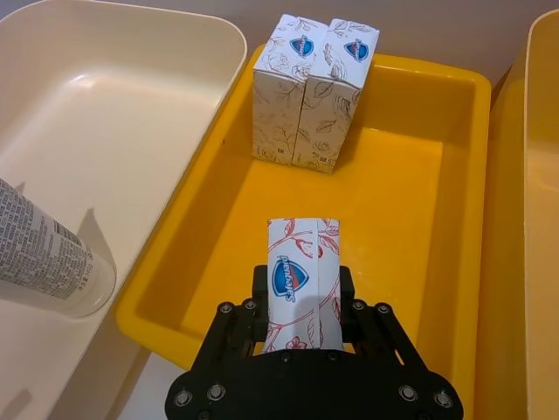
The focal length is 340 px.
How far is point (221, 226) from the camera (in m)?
0.27
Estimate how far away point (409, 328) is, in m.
0.23
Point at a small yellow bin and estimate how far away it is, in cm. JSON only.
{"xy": [397, 200], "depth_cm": 28.0}
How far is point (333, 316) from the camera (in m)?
0.15
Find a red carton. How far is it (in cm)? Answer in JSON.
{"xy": [304, 249], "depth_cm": 15.9}
